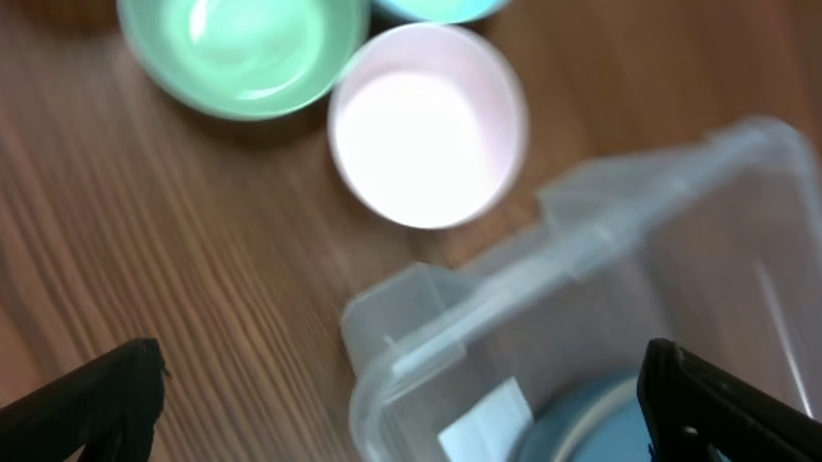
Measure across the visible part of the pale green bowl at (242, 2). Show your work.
True span ~ 12.9 cm
Edge pixels: (120, 16), (366, 16)
Span in the image = 366 - 120 = 246 px
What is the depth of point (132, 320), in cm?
28.6
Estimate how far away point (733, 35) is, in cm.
43.9
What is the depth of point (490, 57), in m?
0.30
